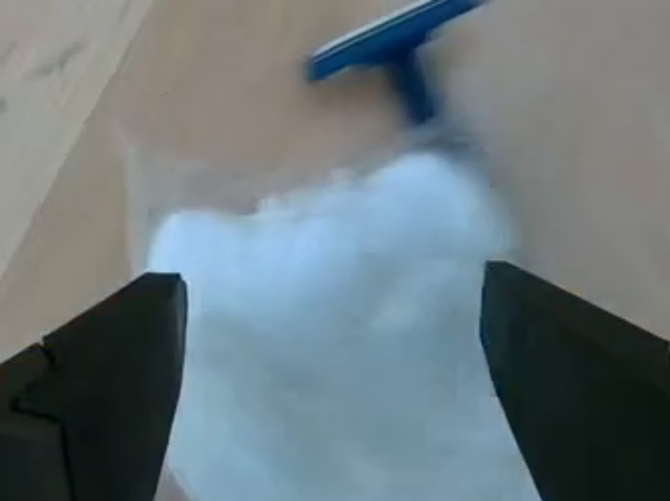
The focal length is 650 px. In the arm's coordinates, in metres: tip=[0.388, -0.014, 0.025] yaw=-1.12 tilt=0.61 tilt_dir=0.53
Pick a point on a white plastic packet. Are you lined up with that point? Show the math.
White plastic packet: at (348, 303)
Where the gripper would land if lowered straight down: (328, 291)
Gap right in the picture ≈ 0.004 m
Gap up in the picture ≈ -0.002 m
Picture right, in the arm's axes = (cos(yaw), sin(yaw)) = (cos(-1.12), sin(-1.12)) = (0.436, -0.900)
Picture up, in the arm's axes = (-sin(yaw), cos(yaw)) = (0.900, 0.436)
Move = gap right × picture right + gap up × picture up = 0.004 × (0.436, -0.900) + (-0.002) × (0.900, 0.436) = (0.000, -0.004) m
New position = tip + move = (0.388, -0.014) + (0.000, -0.004) = (0.388, -0.018) m
Distance to move = √(0.000² + (-0.004)²) = 0.004 m
Lined up (within 0.02 m)? 0.004 < 0.02, so yes
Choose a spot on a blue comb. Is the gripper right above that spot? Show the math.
Blue comb: at (396, 33)
Where the gripper would land if lowered straight down: (328, 291)
Gap right in the picture ≈ 0.016 m
Gap up in the picture ≈ 0.056 m
Picture right, in the arm's axes = (cos(yaw), sin(yaw)) = (cos(-1.12), sin(-1.12)) = (0.436, -0.900)
Picture up, in the arm's axes = (-sin(yaw), cos(yaw)) = (0.900, 0.436)
Move = gap right × picture right + gap up × picture up = 0.016 × (0.436, -0.900) + 0.056 × (0.900, 0.436) = (0.057, 0.010) m
New position = tip + move = (0.388, -0.014) + (0.057, 0.010) = (0.445, -0.004) m
Distance to move = √(0.057² + 0.010²) = 0.058 m
Lined up (within 0.02 m)? 0.058 ≥ 0.02, so no
